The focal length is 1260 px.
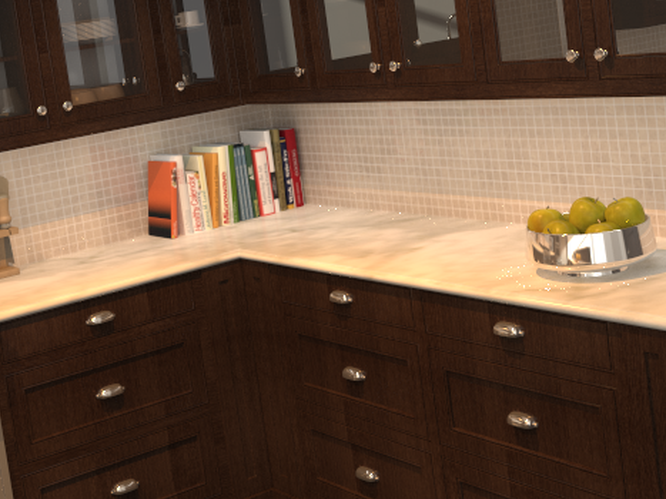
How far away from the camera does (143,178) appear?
15.0ft

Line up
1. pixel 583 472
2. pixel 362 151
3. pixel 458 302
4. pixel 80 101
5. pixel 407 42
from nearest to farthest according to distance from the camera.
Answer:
pixel 583 472, pixel 458 302, pixel 407 42, pixel 80 101, pixel 362 151

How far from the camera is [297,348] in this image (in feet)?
13.1

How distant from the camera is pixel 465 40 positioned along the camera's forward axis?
3532 mm

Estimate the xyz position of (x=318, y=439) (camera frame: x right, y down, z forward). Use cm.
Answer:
(-5, 59, 403)

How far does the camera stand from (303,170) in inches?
189

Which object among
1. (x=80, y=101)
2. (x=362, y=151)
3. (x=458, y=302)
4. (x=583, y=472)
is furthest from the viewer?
(x=362, y=151)

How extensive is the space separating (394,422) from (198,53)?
1479 millimetres

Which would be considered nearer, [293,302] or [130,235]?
[293,302]

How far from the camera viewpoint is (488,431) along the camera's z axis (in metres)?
3.38

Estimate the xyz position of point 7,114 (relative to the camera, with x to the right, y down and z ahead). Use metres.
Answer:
(-1.03, -0.43, 3.92)

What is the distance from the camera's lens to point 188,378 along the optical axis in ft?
13.3

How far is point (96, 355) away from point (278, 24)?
1.27m

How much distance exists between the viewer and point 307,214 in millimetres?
4595

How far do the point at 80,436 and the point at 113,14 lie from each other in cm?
138

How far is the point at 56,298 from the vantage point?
3.73 meters

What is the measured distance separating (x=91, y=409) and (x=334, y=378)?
75cm

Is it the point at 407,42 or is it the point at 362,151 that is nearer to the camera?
the point at 407,42

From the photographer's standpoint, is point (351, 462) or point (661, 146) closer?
point (661, 146)

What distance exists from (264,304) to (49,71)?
1.02 meters

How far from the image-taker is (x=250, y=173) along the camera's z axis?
15.2 ft

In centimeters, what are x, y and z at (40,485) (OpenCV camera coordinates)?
(-87, 71, 377)

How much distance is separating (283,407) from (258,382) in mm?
139
